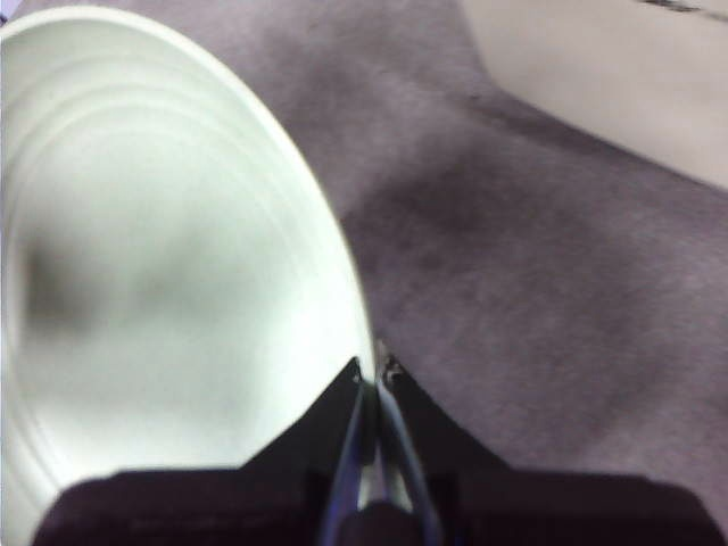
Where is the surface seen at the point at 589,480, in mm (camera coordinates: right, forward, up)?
(24, 58, -24)

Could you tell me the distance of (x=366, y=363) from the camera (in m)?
0.120

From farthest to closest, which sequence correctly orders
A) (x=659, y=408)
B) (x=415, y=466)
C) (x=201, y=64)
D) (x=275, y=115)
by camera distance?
(x=275, y=115) → (x=659, y=408) → (x=201, y=64) → (x=415, y=466)

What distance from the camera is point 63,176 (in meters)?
0.179

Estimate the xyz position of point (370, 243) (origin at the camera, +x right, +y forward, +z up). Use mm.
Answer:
(-2, 309, 17)

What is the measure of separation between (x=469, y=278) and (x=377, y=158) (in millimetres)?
103

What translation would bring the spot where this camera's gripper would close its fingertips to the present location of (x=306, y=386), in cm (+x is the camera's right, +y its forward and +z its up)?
(-2.0, 2.1, -0.9)

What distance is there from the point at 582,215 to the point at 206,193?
0.606 ft

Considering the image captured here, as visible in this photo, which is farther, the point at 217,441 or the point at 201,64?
the point at 217,441

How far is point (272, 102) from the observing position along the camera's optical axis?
37.9cm

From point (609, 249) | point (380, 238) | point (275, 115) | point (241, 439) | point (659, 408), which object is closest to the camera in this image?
point (241, 439)

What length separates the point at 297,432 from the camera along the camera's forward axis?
0.091 metres

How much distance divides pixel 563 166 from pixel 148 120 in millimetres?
203

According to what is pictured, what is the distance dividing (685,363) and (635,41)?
0.135 meters

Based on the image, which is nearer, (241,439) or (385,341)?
(241,439)

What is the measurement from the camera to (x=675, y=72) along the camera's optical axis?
7.04 inches

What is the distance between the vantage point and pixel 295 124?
0.364 metres

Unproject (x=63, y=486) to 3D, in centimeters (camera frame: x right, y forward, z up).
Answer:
(-11.0, 18.2, -7.6)

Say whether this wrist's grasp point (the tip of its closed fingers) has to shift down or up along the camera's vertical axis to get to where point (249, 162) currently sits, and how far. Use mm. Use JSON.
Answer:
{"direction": "up", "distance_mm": 58}

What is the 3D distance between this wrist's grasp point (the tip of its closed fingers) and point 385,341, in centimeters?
15.3

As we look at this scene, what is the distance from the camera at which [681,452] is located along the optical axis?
21.6cm

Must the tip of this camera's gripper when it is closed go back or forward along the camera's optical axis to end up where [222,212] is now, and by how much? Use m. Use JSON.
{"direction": "forward", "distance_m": 0.031}

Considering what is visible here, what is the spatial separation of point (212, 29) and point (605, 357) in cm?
39.5

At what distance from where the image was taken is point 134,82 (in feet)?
0.504

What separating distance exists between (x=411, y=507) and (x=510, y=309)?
0.611 ft

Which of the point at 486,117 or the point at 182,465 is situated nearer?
the point at 182,465

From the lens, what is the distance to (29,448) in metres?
0.189
